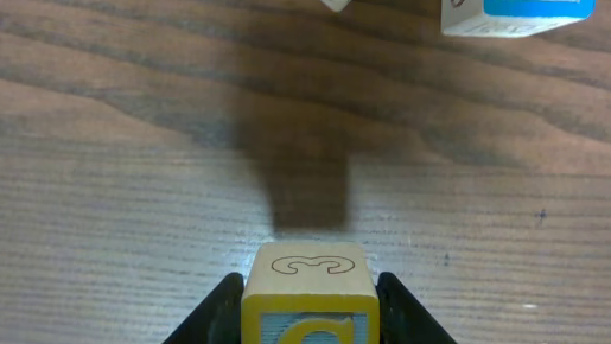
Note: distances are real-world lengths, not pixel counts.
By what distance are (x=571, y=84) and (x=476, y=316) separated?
91 mm

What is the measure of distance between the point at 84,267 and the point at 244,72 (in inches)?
3.57

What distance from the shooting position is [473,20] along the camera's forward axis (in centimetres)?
10.6

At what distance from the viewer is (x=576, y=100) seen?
13.3 cm

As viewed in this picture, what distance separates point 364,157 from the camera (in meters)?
0.14

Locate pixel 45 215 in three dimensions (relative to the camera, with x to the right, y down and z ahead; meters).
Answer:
(-0.092, 0.015, 0.135)

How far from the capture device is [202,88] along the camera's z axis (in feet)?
0.42

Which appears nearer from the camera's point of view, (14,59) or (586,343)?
(14,59)

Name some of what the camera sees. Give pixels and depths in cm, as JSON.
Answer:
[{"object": "dark grained desk", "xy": [101, 123], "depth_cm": 13.0}]

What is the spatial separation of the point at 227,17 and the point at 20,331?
5.39 inches

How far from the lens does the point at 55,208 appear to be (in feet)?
0.44

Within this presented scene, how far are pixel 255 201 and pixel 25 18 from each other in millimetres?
97

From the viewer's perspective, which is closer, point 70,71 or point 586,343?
point 70,71

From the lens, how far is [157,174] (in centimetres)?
13.4

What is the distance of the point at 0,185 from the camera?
0.13 meters

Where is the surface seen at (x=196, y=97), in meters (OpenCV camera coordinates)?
(-0.037, -0.025, 0.129)

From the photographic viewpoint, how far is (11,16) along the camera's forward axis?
0.12 m
